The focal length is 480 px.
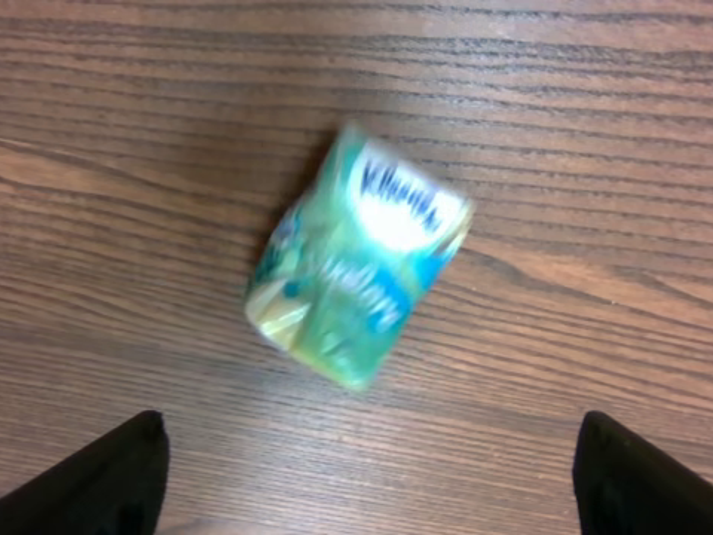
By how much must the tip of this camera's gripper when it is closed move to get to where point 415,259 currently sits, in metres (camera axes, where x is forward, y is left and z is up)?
(0.059, -0.020, 0.037)

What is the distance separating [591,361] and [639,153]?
0.087 metres

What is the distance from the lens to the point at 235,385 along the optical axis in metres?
0.205

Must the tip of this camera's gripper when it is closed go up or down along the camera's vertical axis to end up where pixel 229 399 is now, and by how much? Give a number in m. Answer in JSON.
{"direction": "down", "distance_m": 0.023}

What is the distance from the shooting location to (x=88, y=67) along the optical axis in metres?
0.162

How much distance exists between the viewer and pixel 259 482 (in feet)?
0.734

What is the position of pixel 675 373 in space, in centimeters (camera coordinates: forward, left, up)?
(20.9, -13.8, -4.6)

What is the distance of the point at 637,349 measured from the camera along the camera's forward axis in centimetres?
20.4

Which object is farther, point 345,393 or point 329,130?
point 345,393

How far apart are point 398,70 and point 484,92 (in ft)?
0.102

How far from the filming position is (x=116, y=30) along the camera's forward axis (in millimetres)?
158

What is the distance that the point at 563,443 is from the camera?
83 millimetres

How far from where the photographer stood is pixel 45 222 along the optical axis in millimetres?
179

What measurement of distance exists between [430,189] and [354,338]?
5.4cm

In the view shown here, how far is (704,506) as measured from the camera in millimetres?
59

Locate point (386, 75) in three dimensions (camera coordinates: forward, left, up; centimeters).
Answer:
(16.5, -1.0, 6.6)

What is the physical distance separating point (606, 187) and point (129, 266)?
0.184 m

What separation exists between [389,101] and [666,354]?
15.8 cm

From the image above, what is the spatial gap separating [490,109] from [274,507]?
0.657 ft

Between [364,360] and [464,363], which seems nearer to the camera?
[364,360]

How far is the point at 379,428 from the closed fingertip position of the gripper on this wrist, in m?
0.126

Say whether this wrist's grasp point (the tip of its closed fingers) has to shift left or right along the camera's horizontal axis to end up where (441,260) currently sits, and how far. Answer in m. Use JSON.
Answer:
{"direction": "right", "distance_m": 0.030}

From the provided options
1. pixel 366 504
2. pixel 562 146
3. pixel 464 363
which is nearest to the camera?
pixel 562 146

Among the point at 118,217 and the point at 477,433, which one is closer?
the point at 118,217

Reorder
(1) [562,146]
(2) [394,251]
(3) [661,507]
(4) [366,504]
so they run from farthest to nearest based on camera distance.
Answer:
(4) [366,504] > (1) [562,146] > (2) [394,251] > (3) [661,507]

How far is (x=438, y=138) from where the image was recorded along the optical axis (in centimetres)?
17.2

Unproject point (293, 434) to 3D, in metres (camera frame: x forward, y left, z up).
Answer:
(0.215, 0.028, -0.075)
